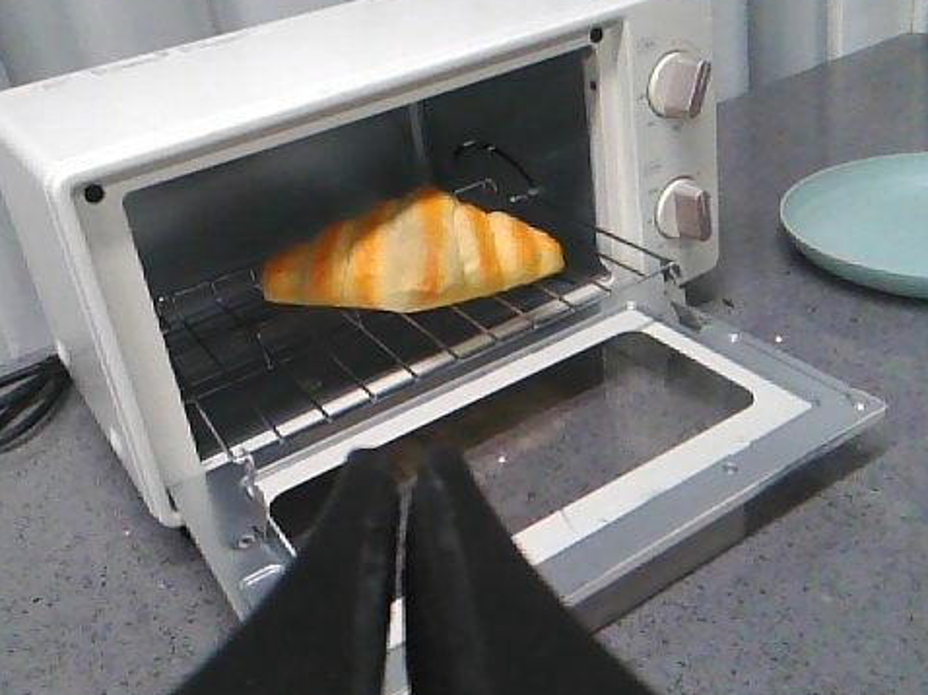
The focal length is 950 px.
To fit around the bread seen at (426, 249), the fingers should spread 6 cm.
